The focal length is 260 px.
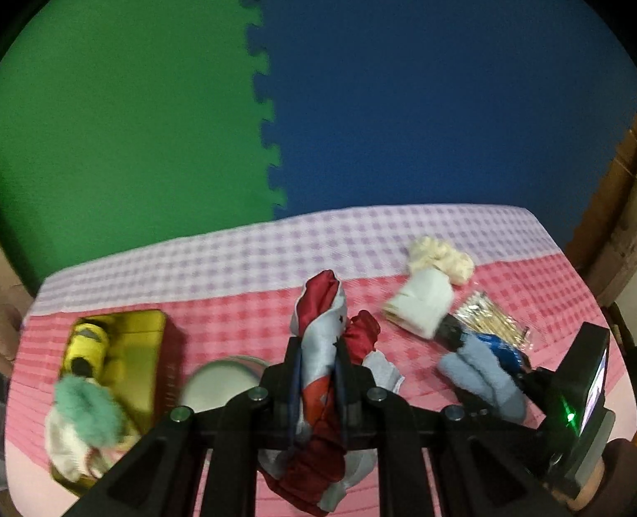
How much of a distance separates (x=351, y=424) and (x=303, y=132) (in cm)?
36.9

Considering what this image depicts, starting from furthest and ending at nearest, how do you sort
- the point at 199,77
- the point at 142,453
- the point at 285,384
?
1. the point at 199,77
2. the point at 285,384
3. the point at 142,453

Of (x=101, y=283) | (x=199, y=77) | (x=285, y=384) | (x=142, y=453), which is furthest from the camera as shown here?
(x=101, y=283)

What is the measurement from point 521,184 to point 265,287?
0.592m

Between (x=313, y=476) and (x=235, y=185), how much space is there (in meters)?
0.397

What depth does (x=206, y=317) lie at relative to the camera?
29.1cm

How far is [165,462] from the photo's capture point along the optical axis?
3.9 centimetres

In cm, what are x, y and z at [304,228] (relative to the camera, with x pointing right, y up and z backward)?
(-2.1, 4.7, -39.5)

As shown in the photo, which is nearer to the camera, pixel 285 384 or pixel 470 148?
pixel 285 384

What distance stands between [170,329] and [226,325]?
69 millimetres

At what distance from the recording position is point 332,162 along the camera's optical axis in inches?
15.14

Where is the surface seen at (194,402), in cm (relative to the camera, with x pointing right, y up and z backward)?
(-10.9, -12.4, -17.7)

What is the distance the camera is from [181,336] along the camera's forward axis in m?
0.261

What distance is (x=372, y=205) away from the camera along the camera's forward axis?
17.53 inches

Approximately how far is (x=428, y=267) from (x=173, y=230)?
418 millimetres

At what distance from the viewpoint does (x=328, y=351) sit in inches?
4.08

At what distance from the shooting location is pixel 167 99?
0.264 metres

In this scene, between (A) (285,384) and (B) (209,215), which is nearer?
(A) (285,384)

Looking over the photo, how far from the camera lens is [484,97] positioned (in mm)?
310

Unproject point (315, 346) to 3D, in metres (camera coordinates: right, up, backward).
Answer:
(-0.001, -0.038, -0.107)

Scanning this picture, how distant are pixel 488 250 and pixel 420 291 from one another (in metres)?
0.195

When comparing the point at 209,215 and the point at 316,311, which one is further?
the point at 209,215

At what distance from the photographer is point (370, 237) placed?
14.98 inches
